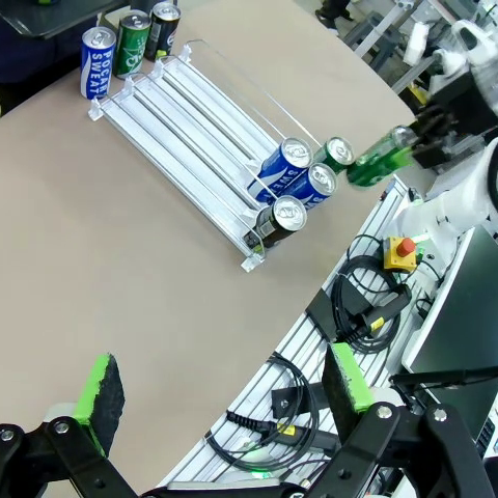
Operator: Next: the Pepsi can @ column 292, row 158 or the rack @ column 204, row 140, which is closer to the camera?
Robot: The closer one is the Pepsi can.
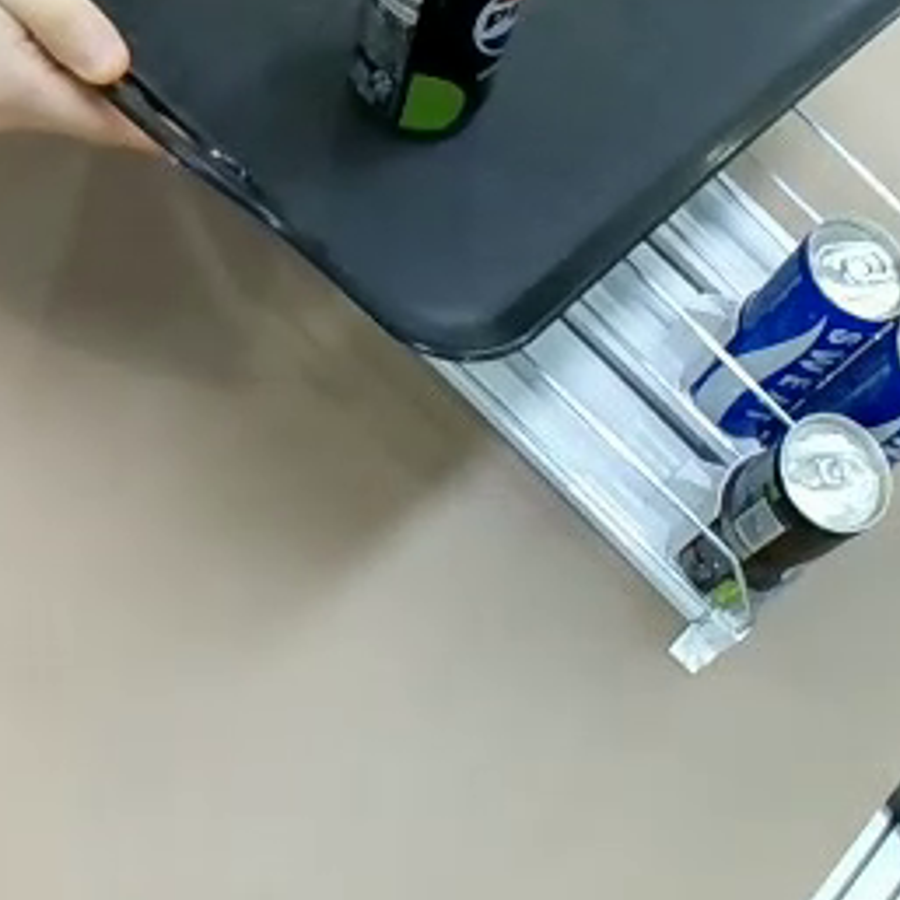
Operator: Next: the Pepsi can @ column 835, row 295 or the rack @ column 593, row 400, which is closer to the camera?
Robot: The closer one is the Pepsi can.
